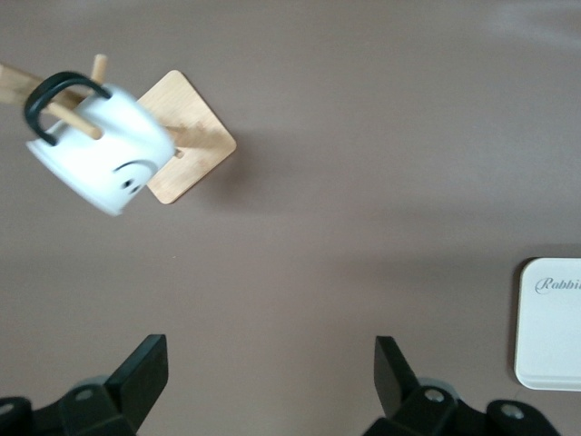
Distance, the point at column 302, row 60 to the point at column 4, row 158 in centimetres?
53.8 cm
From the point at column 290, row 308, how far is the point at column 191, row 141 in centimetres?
32.4 cm
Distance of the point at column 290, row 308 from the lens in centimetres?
60.1 cm
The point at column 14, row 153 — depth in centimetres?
60.4 cm
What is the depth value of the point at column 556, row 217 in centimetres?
56.0 cm
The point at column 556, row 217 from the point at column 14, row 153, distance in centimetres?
91.3 cm
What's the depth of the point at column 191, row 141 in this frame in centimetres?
57.4 cm
